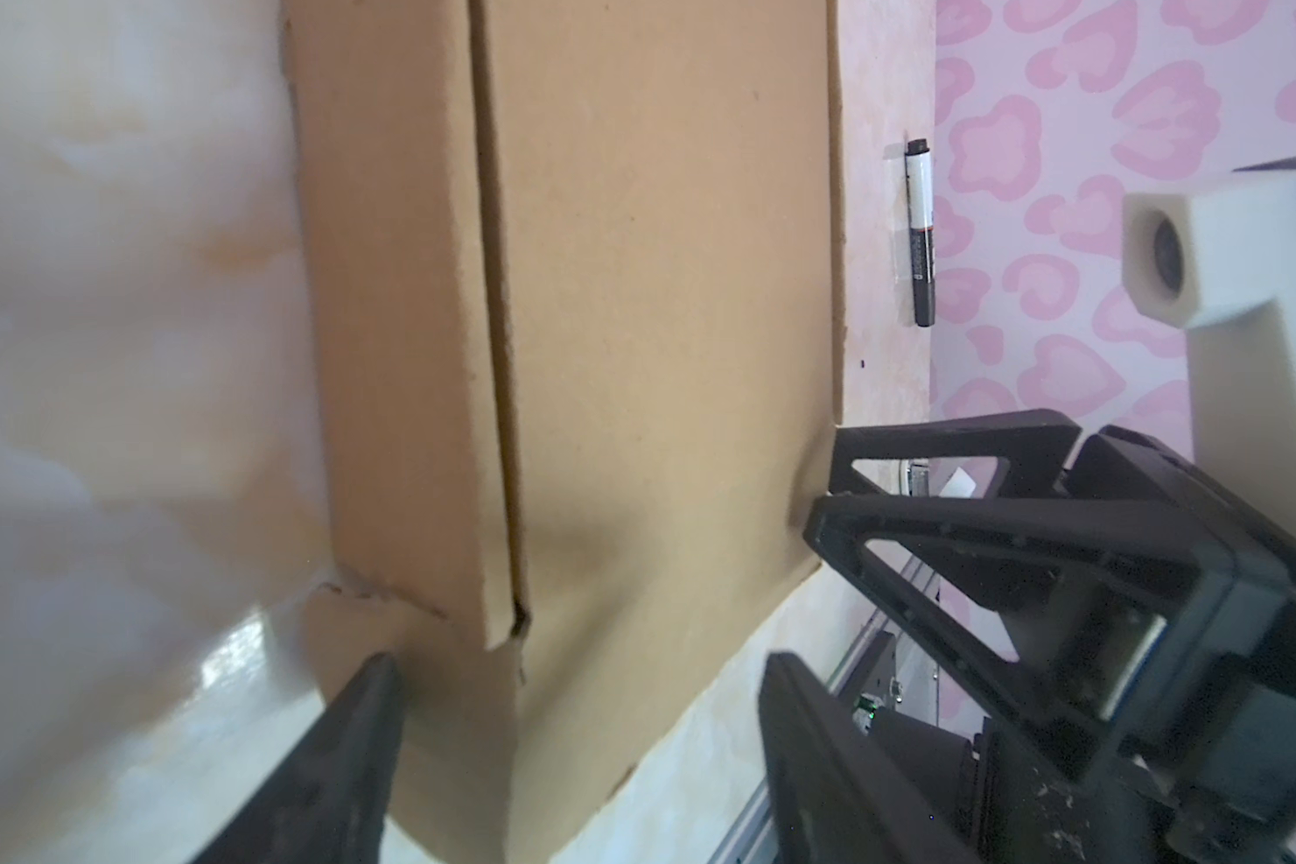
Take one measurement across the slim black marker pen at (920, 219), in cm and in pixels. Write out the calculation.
True size ≈ 14.5 cm
Edge pixels: (916, 139), (926, 325)
Size in pixels = √((926 - 916)² + (325 - 139)²) = 186 px
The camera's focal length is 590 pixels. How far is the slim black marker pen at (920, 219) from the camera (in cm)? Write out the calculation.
Depth = focal length · true size / size in pixels = 590 · 14.5 / 186 = 46.0 cm
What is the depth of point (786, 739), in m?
0.084
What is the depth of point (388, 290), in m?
0.092
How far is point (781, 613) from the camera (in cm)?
30.2
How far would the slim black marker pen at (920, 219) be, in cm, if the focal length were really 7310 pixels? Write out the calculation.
Depth = focal length · true size / size in pixels = 7310 · 14.5 / 186 = 569.9 cm
